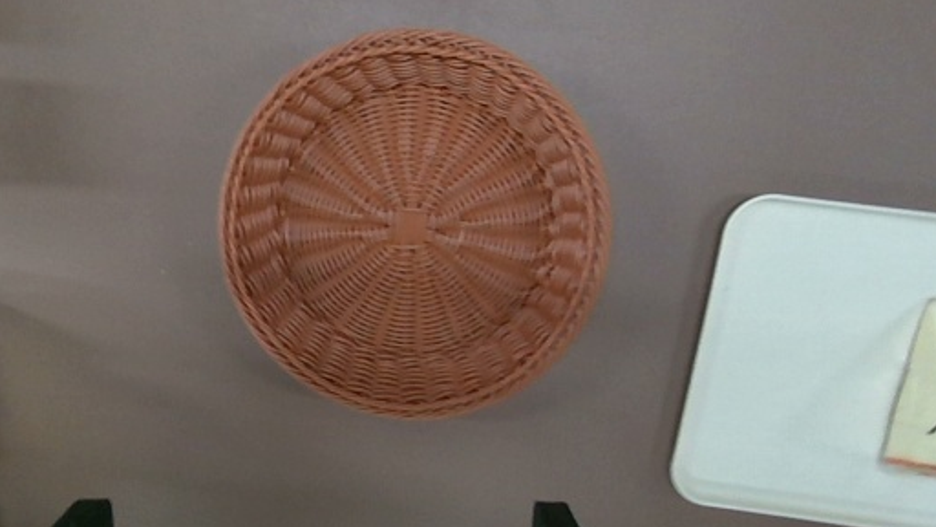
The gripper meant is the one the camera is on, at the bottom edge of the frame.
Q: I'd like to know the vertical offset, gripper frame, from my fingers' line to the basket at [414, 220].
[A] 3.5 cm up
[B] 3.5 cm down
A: A
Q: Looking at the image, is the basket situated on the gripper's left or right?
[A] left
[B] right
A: B
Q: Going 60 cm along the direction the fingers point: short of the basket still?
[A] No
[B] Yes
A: A
